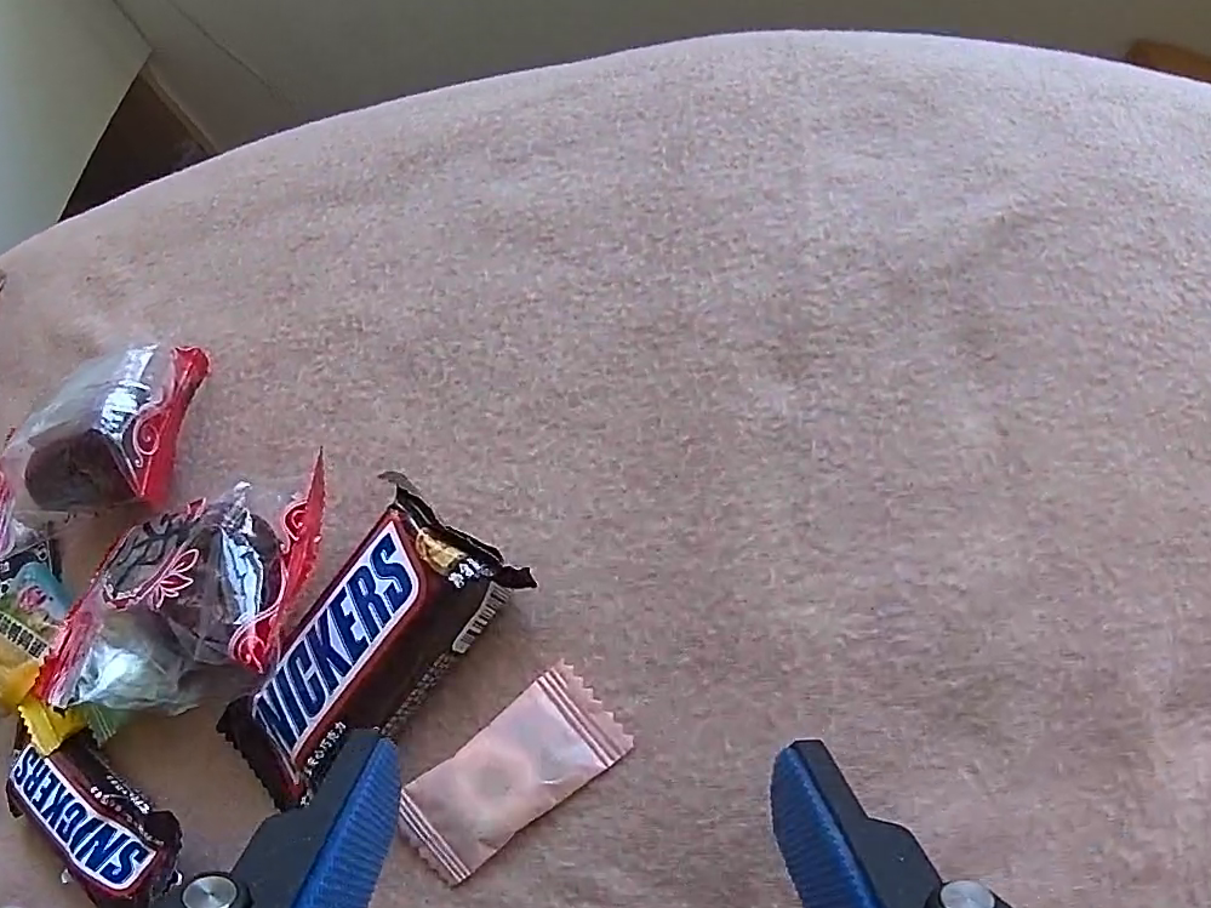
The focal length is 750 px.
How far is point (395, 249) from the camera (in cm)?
18.5
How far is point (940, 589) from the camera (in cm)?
13.1
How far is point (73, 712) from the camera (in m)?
0.16
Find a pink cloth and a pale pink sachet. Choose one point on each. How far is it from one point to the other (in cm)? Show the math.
Pink cloth: at (1054, 437), depth ≈ 13.2 cm
Pale pink sachet: at (555, 737), depth ≈ 13.9 cm
Offset in the image plane ≈ 12.0 cm
Depth offset = 13.9 − 13.2 = 0.7 cm
Straight-line distance = √(offset in the image plane² + depth offset²) = √(12.0² + 0.7²) = 12.0 cm
